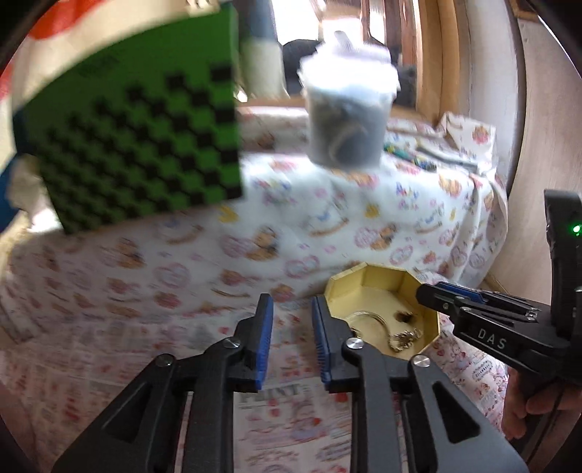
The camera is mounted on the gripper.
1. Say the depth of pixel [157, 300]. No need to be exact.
0.21 m.
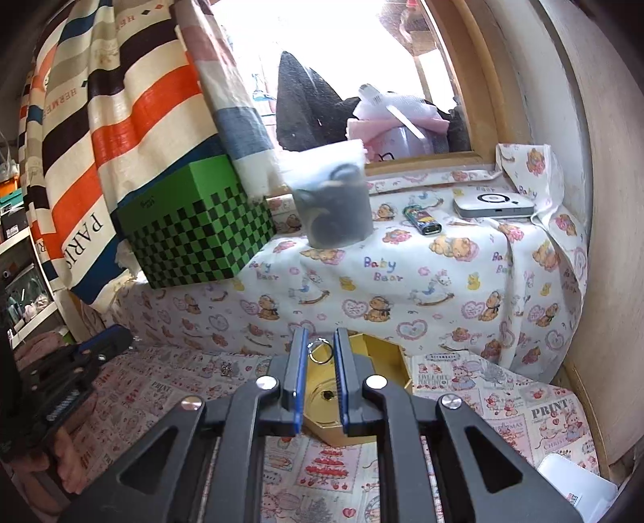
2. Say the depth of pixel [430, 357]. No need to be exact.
0.26 m.
